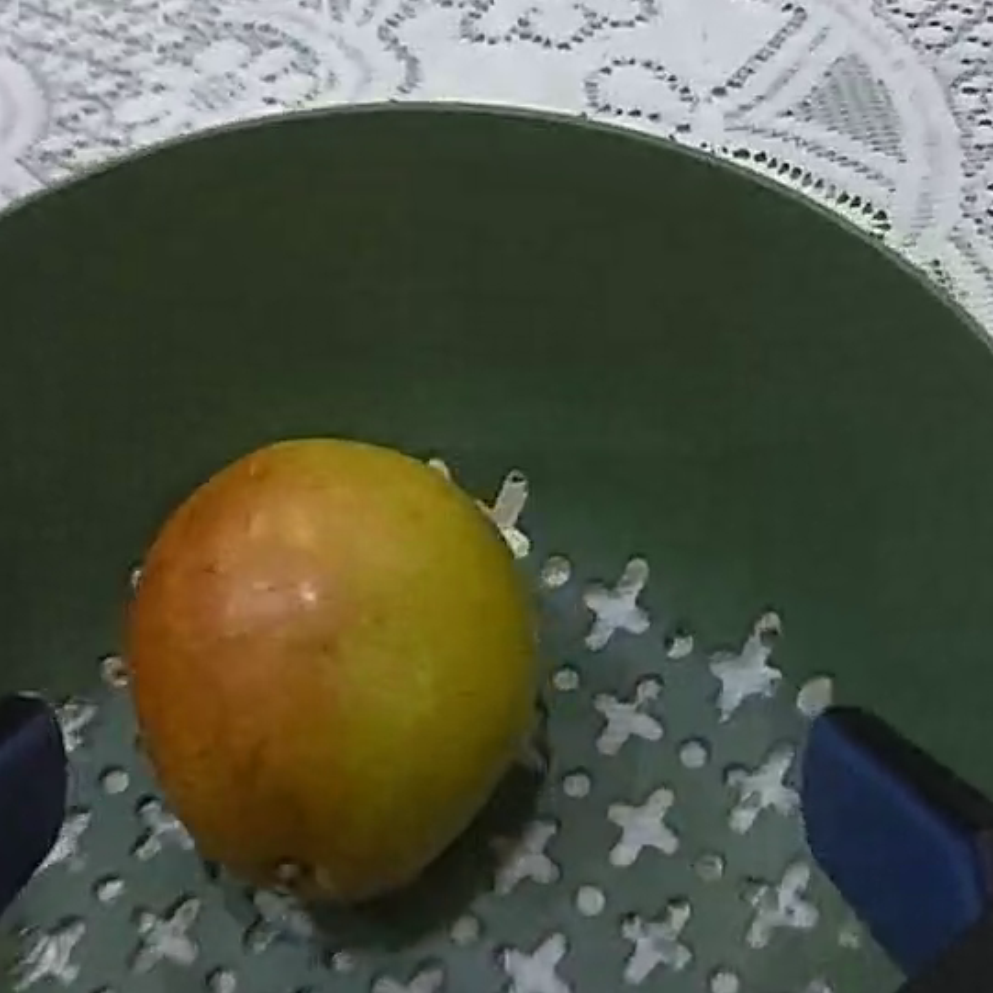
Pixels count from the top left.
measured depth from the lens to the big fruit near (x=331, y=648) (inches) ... 7
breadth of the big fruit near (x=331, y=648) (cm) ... 6
